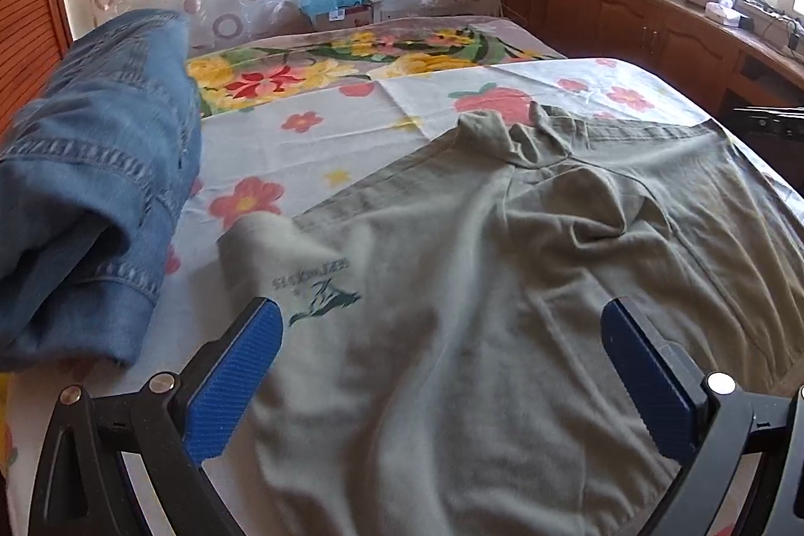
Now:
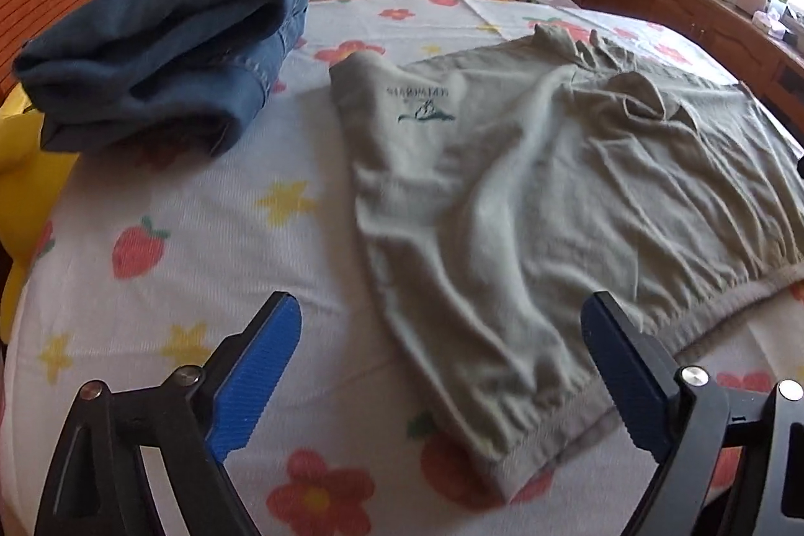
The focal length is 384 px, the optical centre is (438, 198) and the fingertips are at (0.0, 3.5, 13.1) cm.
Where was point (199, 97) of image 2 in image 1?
[80, 339]
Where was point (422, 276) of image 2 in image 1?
out of view
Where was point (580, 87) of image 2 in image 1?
[516, 207]
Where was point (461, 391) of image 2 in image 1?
out of view
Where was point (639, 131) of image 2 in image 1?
[593, 260]
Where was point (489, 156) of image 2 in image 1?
[398, 361]
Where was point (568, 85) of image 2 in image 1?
[502, 207]
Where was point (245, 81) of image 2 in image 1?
[122, 300]
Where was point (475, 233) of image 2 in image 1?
[382, 486]
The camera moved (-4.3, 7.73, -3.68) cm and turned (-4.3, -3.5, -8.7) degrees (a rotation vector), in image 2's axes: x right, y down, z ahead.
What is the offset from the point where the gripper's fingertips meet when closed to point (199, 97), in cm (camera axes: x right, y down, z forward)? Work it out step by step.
Same point in image 1: (80, 339)
Lens distortion: too large to triangulate
Estimated depth ≈ 15.2 cm
Right of the camera ≈ -11.4 cm
Down from the camera ≈ -4.8 cm
Offset = (right, down, depth) − fingertips = (-11.4, -4.8, 15.2) − (0.0, 3.5, 13.1) = (-11.4, -8.3, 2.1) cm
Would the fingertips close on that exact spot? no
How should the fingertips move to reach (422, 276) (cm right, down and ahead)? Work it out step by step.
Same point in image 1: out of view, so can't triangulate
Estimated depth ≈ 14.0 cm
Right of the camera = (x − centre x) × depth / focal length = (422 − 438) × 14.0 / 384 = -0.6 cm
Down from the camera = (y − centre y) × depth / focal length = (276 − 198) × 14.0 / 384 = 2.8 cm
Offset = (right, down, depth) − fingertips = (-0.6, 2.8, 14.0) − (0.0, 3.5, 13.1) = (-0.6, -0.7, 0.9) cm
Would the fingertips close on that exact spot? maybe
